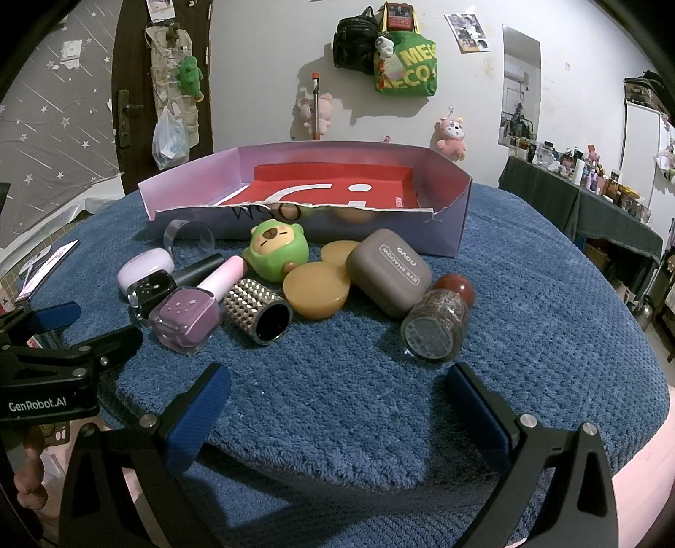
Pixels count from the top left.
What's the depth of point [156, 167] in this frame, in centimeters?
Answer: It's about 86.1 centimeters away.
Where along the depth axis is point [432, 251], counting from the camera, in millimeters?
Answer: Roughly 197 millimeters.
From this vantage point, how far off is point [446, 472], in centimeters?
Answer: Estimated at 7.5 centimeters.
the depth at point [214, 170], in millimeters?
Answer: The camera is 328 millimeters from point [214, 170].
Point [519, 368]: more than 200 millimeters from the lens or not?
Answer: no
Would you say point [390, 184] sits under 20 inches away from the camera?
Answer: yes
